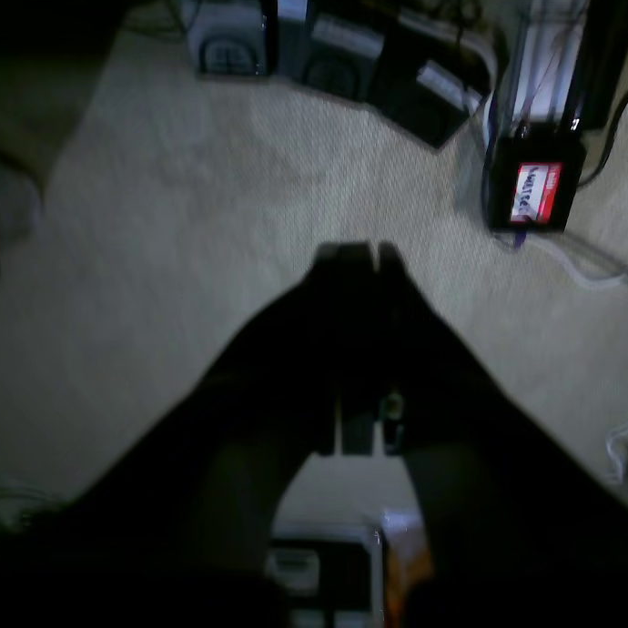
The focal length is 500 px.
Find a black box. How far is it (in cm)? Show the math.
Pixel: (533, 191)
Endpoints: (488, 182), (576, 182)
Apparent span = 576 - 488 = 88 px
Physical span ≈ 10.6 cm
Distance = focal length * physical span / apparent span = 500 * 10.6 / 88 = 60.2 cm
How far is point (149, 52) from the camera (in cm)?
56.9
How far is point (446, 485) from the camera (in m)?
0.072
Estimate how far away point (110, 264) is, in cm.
79.3
